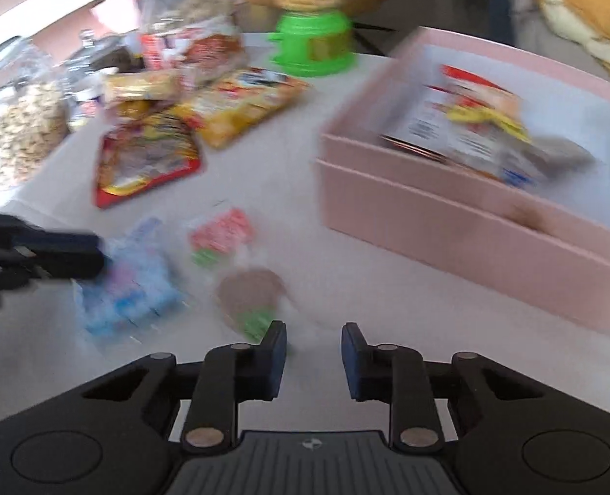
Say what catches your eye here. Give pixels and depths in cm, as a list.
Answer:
- red packet (141, 159): 28.1 cm
- brown cookie (249, 296): 20.0 cm
- yellow packet (249, 106): 29.5 cm
- big labelled jar (190, 37): 33.1 cm
- green candy dispenser (312, 13): 32.0 cm
- pink box (463, 227): 16.5 cm

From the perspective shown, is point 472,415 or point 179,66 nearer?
point 472,415

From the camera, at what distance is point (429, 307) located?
7.18 inches

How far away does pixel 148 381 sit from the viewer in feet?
0.244

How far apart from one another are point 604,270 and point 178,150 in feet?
1.016

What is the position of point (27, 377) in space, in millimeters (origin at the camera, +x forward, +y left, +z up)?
(176, 182, -85)

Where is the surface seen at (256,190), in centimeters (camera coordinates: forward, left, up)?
(25.4, 3.4, 4.0)

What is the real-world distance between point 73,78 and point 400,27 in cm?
191.1

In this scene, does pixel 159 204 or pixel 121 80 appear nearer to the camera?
pixel 159 204

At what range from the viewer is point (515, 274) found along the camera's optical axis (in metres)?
0.166

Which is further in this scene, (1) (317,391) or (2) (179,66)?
(2) (179,66)

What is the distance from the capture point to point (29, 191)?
1.008ft

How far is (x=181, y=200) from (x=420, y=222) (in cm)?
17.2

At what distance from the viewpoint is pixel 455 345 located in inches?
6.59

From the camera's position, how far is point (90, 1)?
143.5 cm

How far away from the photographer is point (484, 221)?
0.508 ft

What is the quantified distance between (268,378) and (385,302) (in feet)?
0.373

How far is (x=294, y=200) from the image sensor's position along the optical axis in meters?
0.244
